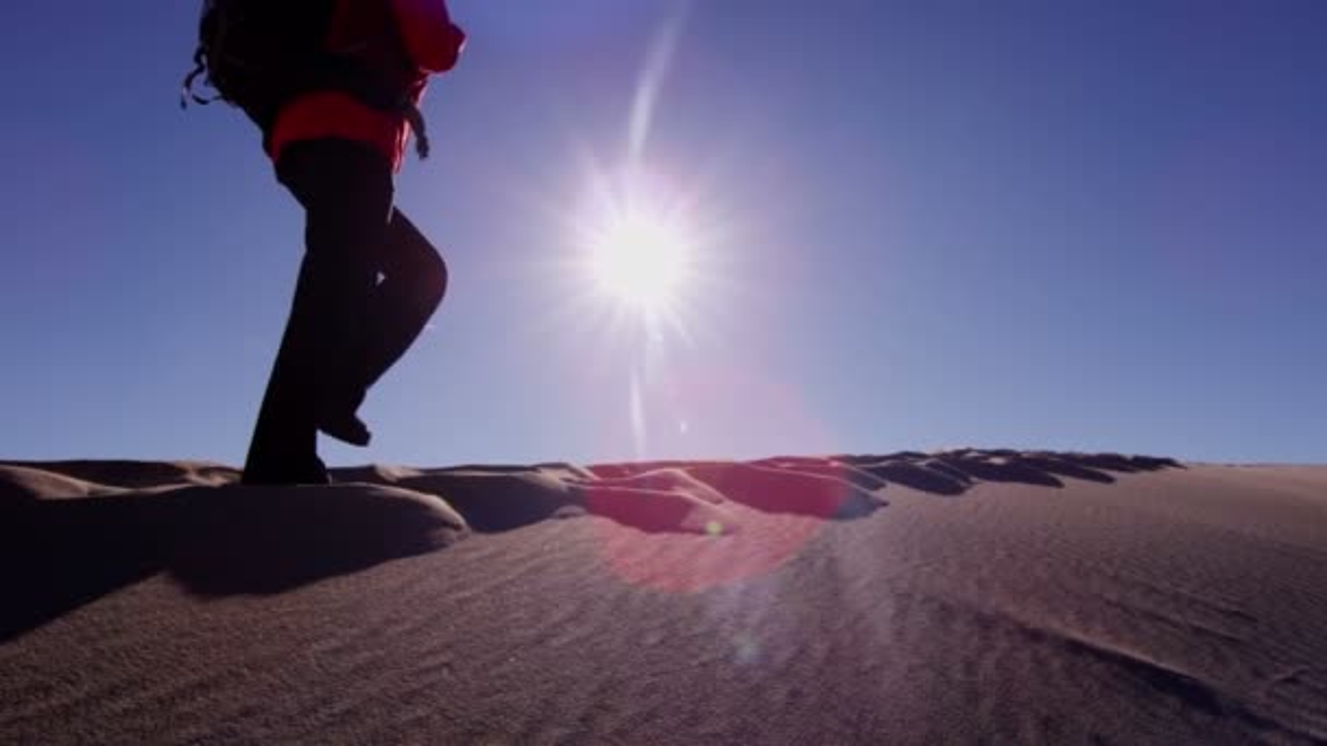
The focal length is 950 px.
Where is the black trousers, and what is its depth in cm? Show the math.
Position in the image: (341, 302)
Endpoints: (297, 480), (376, 153)
Size in pixels = √((376 - 297)² + (480 - 153)²) = 336 px
Physical size ≈ 80.0 cm
Depth = focal length · physical size / size in pixels = 950 · 80.0 / 336 = 226.2 cm
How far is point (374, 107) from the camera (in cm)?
220.5
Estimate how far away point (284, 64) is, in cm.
217.1
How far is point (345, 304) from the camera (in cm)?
222.7
